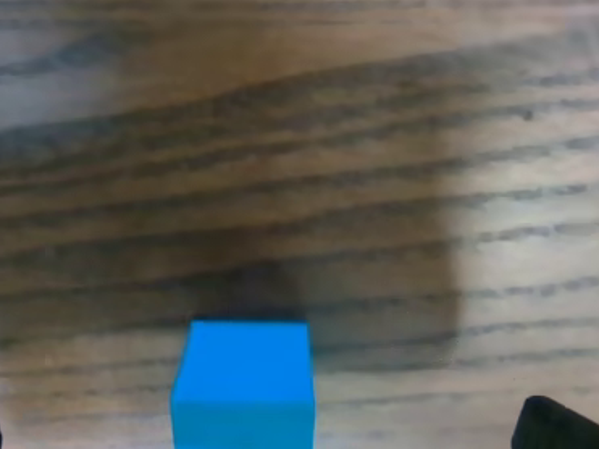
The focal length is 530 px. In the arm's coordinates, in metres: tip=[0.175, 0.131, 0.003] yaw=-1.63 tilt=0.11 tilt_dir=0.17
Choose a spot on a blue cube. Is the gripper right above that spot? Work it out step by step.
Blue cube: pixel (242, 406)
Where the gripper would land: (254, 423)
Error right in the picture: about -0.001 m
Error up in the picture: about 0.007 m
Picture right, in the arm's axes = (cos(yaw), sin(yaw)) = (cos(-1.63), sin(-1.63)) = (-0.059, -0.998)
Picture up, in the arm's axes = (-sin(yaw), cos(yaw)) = (0.998, -0.059)
Move = error right * picture right + error up * picture up = -0.001 * (-0.059, -0.998) + 0.007 * (0.998, -0.059) = (0.007, 0.001) m
Goal = tip + move = (0.175, 0.131) + (0.007, 0.001) = (0.182, 0.132) m
Distance to move = sqrt(0.007^2 + 0.001^2) = 0.007 m
Lined up (within 0.02 m)? 0.007 < 0.02, so yes
